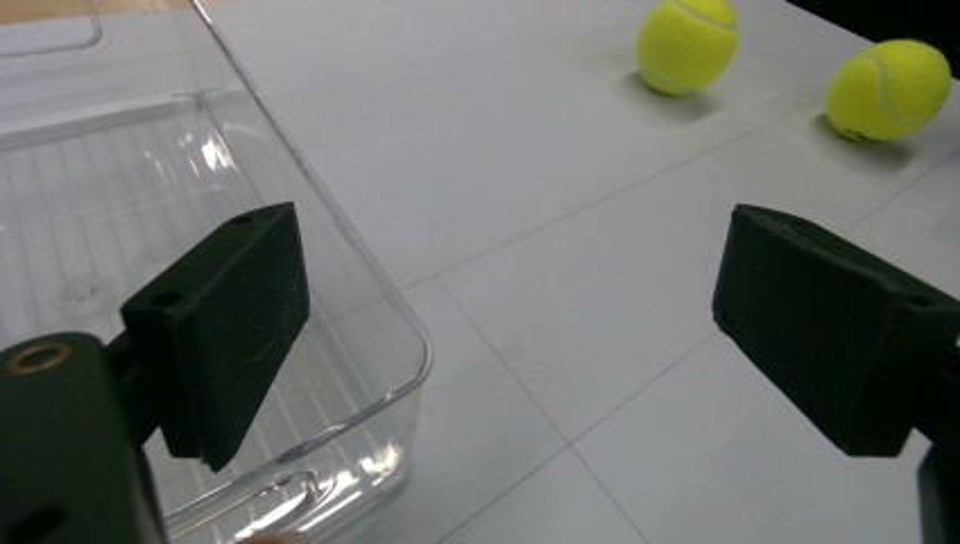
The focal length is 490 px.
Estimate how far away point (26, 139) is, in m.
0.244
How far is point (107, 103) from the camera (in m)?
0.270
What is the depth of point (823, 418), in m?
0.075
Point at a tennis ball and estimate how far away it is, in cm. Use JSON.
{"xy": [888, 91], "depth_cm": 31.7}
